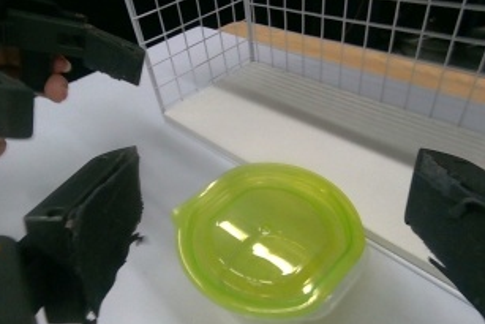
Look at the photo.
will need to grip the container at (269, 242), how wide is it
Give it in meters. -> 0.100
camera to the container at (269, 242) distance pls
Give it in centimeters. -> 19.9
